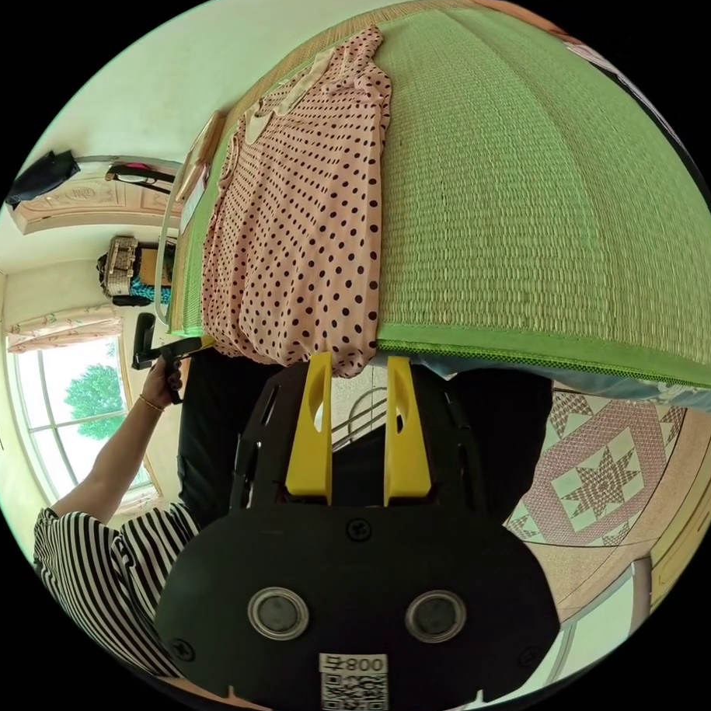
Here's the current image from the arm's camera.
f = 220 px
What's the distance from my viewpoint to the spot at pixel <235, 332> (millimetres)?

The distance from the camera to the spot at pixel <235, 332> comes out to 328 mm.

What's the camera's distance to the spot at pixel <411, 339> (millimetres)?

The spot at pixel <411, 339> appears at a camera distance of 165 mm.

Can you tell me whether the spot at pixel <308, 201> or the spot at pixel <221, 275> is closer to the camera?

Between the spot at pixel <308, 201> and the spot at pixel <221, 275>, the one more in the foreground is the spot at pixel <308, 201>.

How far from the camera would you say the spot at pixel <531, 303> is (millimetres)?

From the viewpoint of this photo, the spot at pixel <531, 303> is 113 mm away.

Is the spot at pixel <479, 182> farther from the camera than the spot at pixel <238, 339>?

Nope.

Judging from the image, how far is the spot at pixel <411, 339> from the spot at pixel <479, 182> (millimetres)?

The spot at pixel <411, 339> and the spot at pixel <479, 182> sit about 145 mm from each other.

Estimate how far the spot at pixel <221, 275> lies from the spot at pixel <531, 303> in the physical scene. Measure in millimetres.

The spot at pixel <531, 303> and the spot at pixel <221, 275> are 478 mm apart.

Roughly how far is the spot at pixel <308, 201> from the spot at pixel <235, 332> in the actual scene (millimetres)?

The spot at pixel <308, 201> and the spot at pixel <235, 332> sit about 229 mm from each other.

